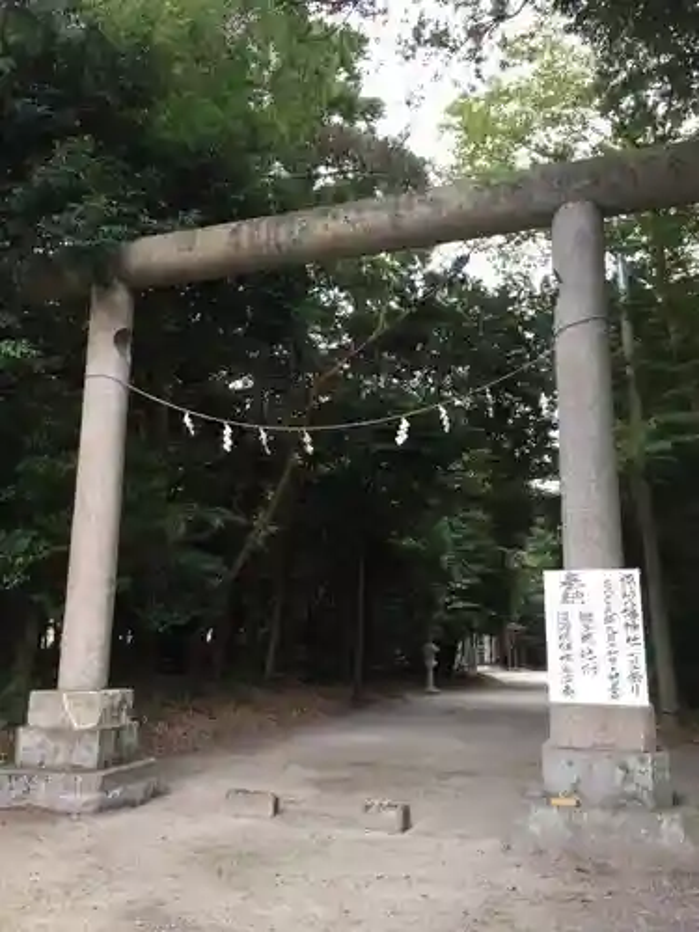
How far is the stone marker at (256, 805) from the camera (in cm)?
600.4
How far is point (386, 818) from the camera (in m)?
5.639
